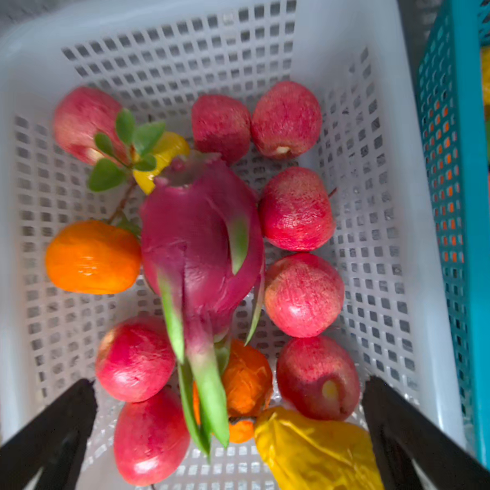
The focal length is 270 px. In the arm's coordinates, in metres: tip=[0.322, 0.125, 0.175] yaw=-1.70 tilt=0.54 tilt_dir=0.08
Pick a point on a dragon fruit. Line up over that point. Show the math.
Dragon fruit: pixel (203, 256)
Spot straight below the gripper: (246, 320)
Offset right in the image ~ -0.022 m
Offset up in the image ~ 0.045 m
Image right, in the arm's axes = (cos(yaw), sin(yaw)) = (cos(-1.70), sin(-1.70)) = (-0.129, -0.992)
Image up, in the arm's axes = (-sin(yaw), cos(yaw)) = (0.992, -0.129)
Move = offset right * image right + offset up * image up = -0.022 * (-0.129, -0.992) + 0.045 * (0.992, -0.129) = (0.047, 0.016) m
Target = tip + move = (0.322, 0.125) + (0.047, 0.016) = (0.369, 0.141) m
Length of the move = sqrt(0.047**2 + 0.016**2) = 0.050 m
Already lined up (within 0.02 m)? 0.050 >= 0.02, so no
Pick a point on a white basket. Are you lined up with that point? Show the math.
White basket: pixel (157, 52)
Spot straight below the gripper: (246, 320)
Offset right in the image ~ -0.061 m
Offset up in the image ~ 0.183 m
Image right, in the arm's axes = (cos(yaw), sin(yaw)) = (cos(-1.70), sin(-1.70)) = (-0.129, -0.992)
Image up, in the arm's axes = (-sin(yaw), cos(yaw)) = (0.992, -0.129)
Move = offset right * image right + offset up * image up = -0.061 * (-0.129, -0.992) + 0.183 * (0.992, -0.129) = (0.189, 0.037) m
Target = tip + move = (0.322, 0.125) + (0.189, 0.037) = (0.511, 0.162) m
Length of the move = sqrt(0.189**2 + 0.037**2) = 0.193 m
Lined up (within 0.02 m)? 0.193 >= 0.02, so no
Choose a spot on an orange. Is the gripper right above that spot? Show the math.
Orange: pixel (92, 257)
Spot straight below the gripper: (246, 320)
Offset right in the image ~ -0.098 m
Offset up in the image ~ 0.044 m
Image right, in the arm's axes = (cos(yaw), sin(yaw)) = (cos(-1.70), sin(-1.70)) = (-0.129, -0.992)
Image up, in the arm's axes = (-sin(yaw), cos(yaw)) = (0.992, -0.129)
Move = offset right * image right + offset up * image up = -0.098 * (-0.129, -0.992) + 0.044 * (0.992, -0.129) = (0.056, 0.092) m
Target = tip + move = (0.322, 0.125) + (0.056, 0.092) = (0.378, 0.217) m
Length of the move = sqrt(0.056**2 + 0.092**2) = 0.108 m
Lined up (within 0.02 m)? 0.108 >= 0.02, so no
